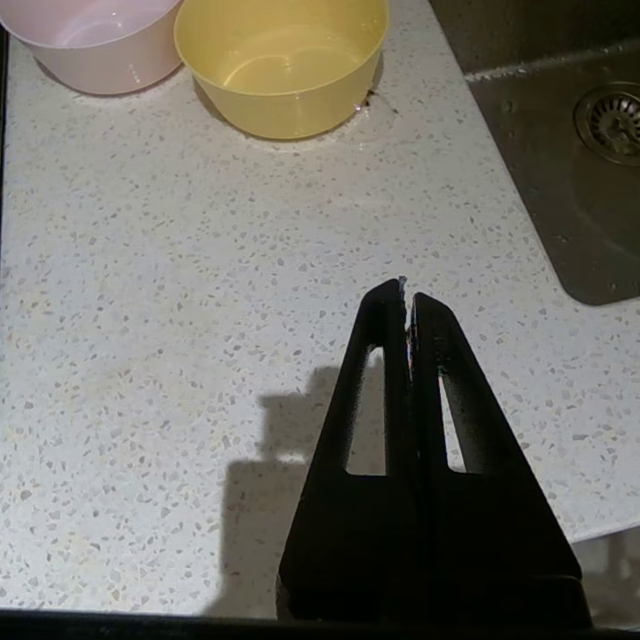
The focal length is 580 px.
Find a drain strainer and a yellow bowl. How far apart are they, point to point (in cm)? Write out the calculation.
Drain strainer: pixel (626, 114), depth ≈ 65.6 cm
Yellow bowl: pixel (278, 54), depth ≈ 37.7 cm
Offset in the image plane ≈ 36.9 cm
Depth offset = 65.6 - 37.7 = 27.9 cm
Distance = √(offset in the image plane² + depth offset²) = √(36.9² + 27.9²) = 46.3 cm
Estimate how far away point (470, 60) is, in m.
0.66
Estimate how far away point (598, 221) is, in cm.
59.5
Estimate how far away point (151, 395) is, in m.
0.29
